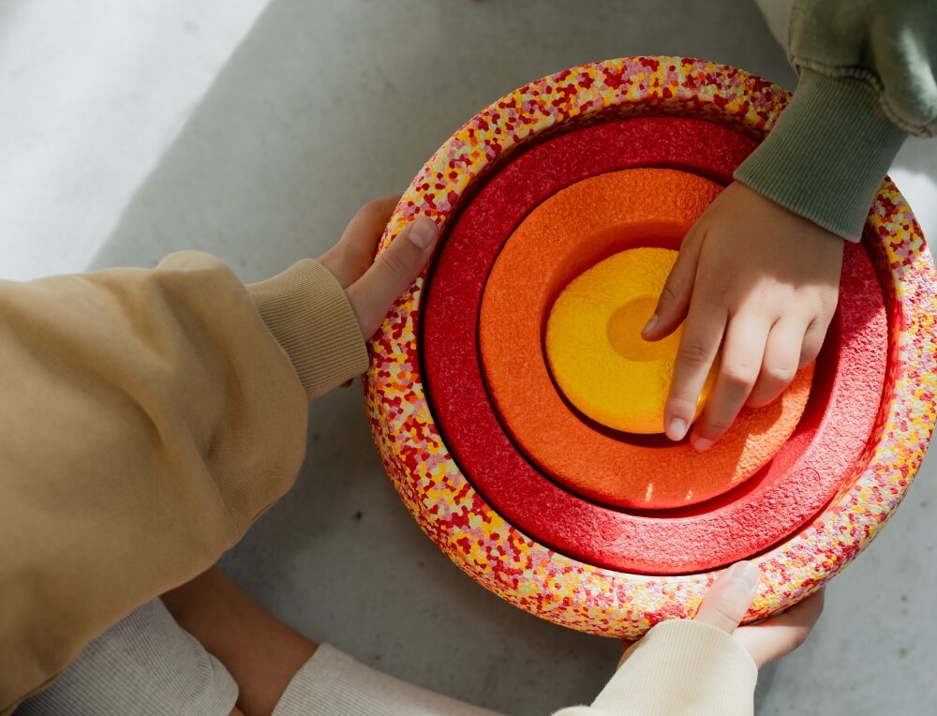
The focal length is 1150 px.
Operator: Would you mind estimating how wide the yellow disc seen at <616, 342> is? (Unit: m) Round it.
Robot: 0.08 metres
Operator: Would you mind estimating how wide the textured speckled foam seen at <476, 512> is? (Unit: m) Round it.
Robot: 0.27 metres
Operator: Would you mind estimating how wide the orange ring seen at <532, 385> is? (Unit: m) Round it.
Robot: 0.16 metres
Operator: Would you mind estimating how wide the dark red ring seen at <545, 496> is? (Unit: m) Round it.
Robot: 0.22 metres
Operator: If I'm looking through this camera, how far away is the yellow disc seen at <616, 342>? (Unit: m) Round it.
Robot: 0.56 metres
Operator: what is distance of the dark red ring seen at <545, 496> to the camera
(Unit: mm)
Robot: 543 millimetres
